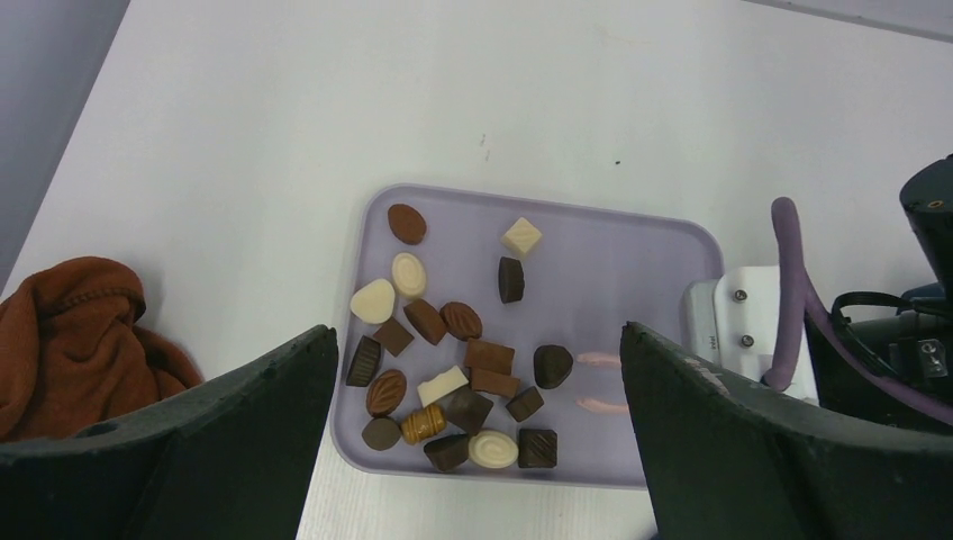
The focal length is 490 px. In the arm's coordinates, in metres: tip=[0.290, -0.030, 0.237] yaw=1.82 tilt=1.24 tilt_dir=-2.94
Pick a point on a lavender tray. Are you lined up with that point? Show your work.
Lavender tray: pixel (614, 263)
Spot straight below the gripper: (443, 399)
Gap right in the picture ≈ 0.145 m
Gap up in the picture ≈ 0.115 m
Picture right, in the arm's axes = (cos(yaw), sin(yaw)) = (cos(1.82), sin(1.82)) = (-0.247, 0.969)
Picture up, in the arm's axes = (-sin(yaw), cos(yaw)) = (-0.969, -0.247)
Move = gap right × picture right + gap up × picture up = 0.145 × (-0.247, 0.969) + 0.115 × (-0.969, -0.247) = (-0.147, 0.112) m
Goal = tip + move = (0.290, -0.030) + (-0.147, 0.112) = (0.143, 0.082) m
Length of the move = √((-0.147)² + 0.112²) = 0.185 m
Lined up (within 0.02 m)? 0.185 ≥ 0.02, so no
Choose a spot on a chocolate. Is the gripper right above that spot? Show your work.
Chocolate: pixel (365, 360)
Spot straight below the gripper: (443, 399)
Gap right in the picture ≈ -0.054 m
Gap up in the picture ≈ 0.027 m
Picture right, in the arm's axes = (cos(yaw), sin(yaw)) = (cos(1.82), sin(1.82)) = (-0.247, 0.969)
Picture up, in the arm's axes = (-sin(yaw), cos(yaw)) = (-0.969, -0.247)
Move = gap right × picture right + gap up × picture up = -0.054 × (-0.247, 0.969) + 0.027 × (-0.969, -0.247) = (-0.013, -0.059) m
Goal = tip + move = (0.290, -0.030) + (-0.013, -0.059) = (0.277, -0.089) m
Length of the move = √((-0.013)² + (-0.059)²) = 0.060 m
Lined up (within 0.02 m)? 0.060 ≥ 0.02, so no
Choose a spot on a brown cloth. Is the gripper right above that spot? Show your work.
Brown cloth: pixel (90, 368)
Spot straight below the gripper: (443, 399)
Gap right in the picture ≈ -0.211 m
Gap up in the picture ≈ 0.014 m
Picture right, in the arm's axes = (cos(yaw), sin(yaw)) = (cos(1.82), sin(1.82)) = (-0.247, 0.969)
Picture up, in the arm's axes = (-sin(yaw), cos(yaw)) = (-0.969, -0.247)
Move = gap right × picture right + gap up × picture up = -0.211 × (-0.247, 0.969) + 0.014 × (-0.969, -0.247) = (0.039, -0.208) m
Goal = tip + move = (0.290, -0.030) + (0.039, -0.208) = (0.329, -0.238) m
Length of the move = √(0.039² + (-0.208)²) = 0.212 m
Lined up (within 0.02 m)? 0.212 ≥ 0.02, so no
